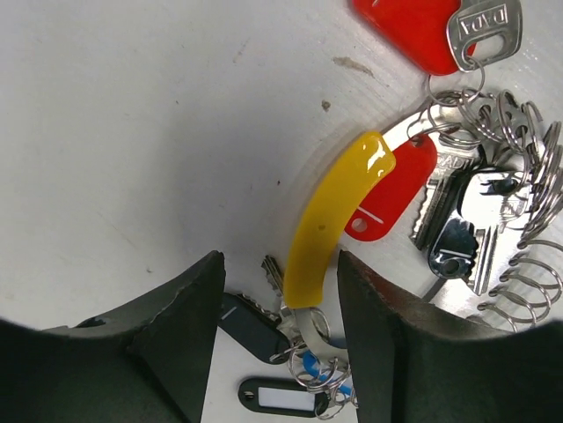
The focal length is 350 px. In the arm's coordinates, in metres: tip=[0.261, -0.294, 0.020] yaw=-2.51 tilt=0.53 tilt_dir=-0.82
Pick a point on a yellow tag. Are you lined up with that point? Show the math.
Yellow tag: pixel (368, 160)
Going straight down, the gripper lands at: (282, 252)
Gap right in the picture ≈ 0.032 m
Gap up in the picture ≈ 0.044 m
Picture right, in the arm's axes = (cos(yaw), sin(yaw)) = (cos(-2.51), sin(-2.51)) = (-0.807, -0.590)
Picture up, in the arm's axes = (-sin(yaw), cos(yaw)) = (0.590, -0.807)
Move = gap right · picture right + gap up · picture up = 0.032 · (-0.807, -0.590) + 0.044 · (0.590, -0.807) = (0.000, -0.054) m
Target = tip + move = (0.261, -0.294) + (0.000, -0.054) = (0.261, -0.348) m
Length of the move = √(0.000² + (-0.054)²) = 0.054 m
Lined up (within 0.02 m)? 0.054 ≥ 0.02, so no
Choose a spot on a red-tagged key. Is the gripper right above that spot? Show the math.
Red-tagged key: pixel (380, 211)
Going straight down, the gripper lands at: (282, 252)
Gap right in the picture ≈ 0.040 m
Gap up in the picture ≈ 0.022 m
Picture right, in the arm's axes = (cos(yaw), sin(yaw)) = (cos(-2.51), sin(-2.51)) = (-0.807, -0.590)
Picture up, in the arm's axes = (-sin(yaw), cos(yaw)) = (0.590, -0.807)
Move = gap right · picture right + gap up · picture up = 0.040 · (-0.807, -0.590) + 0.022 · (0.590, -0.807) = (-0.019, -0.041) m
Target = tip + move = (0.261, -0.294) + (-0.019, -0.041) = (0.242, -0.335) m
Length of the move = √((-0.019)² + (-0.041)²) = 0.045 m
Lined up (within 0.02 m)? 0.045 ≥ 0.02, so no
